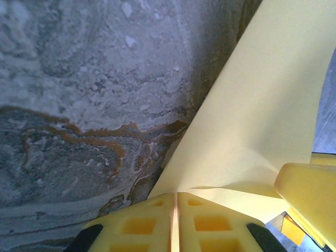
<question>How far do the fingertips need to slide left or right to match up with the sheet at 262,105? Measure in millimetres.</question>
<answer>right by 45</answer>
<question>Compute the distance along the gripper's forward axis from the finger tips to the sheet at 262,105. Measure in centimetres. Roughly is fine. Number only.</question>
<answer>3</answer>
